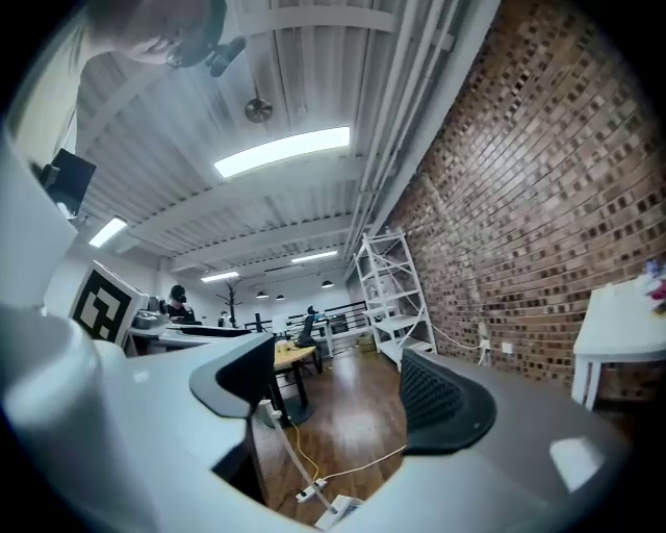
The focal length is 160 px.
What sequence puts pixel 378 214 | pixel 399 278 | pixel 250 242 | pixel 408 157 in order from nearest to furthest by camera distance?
pixel 408 157
pixel 399 278
pixel 378 214
pixel 250 242

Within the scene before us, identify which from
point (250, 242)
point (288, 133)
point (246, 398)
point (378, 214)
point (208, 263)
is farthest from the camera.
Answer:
point (208, 263)

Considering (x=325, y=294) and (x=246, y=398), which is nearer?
(x=246, y=398)

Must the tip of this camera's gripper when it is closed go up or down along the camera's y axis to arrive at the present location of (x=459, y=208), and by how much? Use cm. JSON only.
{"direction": "up", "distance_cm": 51.9}

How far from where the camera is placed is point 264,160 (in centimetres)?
115.9

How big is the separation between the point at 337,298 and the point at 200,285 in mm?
4331

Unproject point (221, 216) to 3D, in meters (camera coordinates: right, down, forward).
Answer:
(-2.058, -0.819, 2.470)

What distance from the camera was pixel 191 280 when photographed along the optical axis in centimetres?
387.1

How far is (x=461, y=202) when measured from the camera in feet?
3.65

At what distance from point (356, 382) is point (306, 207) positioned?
117.78 inches

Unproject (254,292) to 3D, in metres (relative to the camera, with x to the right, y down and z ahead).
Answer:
(-2.451, 0.965, 4.524)

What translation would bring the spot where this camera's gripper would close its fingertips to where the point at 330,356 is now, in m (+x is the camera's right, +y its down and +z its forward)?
(-0.065, 1.954, 2.900)

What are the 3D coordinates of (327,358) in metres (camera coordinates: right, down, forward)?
(-0.133, 1.992, 2.908)

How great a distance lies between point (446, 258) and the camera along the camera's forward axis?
1452mm

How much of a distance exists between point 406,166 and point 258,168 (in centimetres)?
193.4

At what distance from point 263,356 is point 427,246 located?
2059mm

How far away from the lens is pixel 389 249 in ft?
9.05

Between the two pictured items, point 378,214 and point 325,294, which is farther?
point 325,294

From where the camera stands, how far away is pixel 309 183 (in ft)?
6.39

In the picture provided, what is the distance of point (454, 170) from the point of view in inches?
42.33

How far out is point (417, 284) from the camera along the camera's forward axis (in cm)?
202.4

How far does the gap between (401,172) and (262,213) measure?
2.45m

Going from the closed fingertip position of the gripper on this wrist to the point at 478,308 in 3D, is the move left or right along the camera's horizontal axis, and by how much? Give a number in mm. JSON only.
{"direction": "right", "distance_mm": 1318}

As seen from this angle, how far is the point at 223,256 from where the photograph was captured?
3289 mm

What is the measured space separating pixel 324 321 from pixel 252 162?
3.21m

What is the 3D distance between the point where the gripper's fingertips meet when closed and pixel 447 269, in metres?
1.83

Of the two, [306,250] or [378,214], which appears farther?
[306,250]
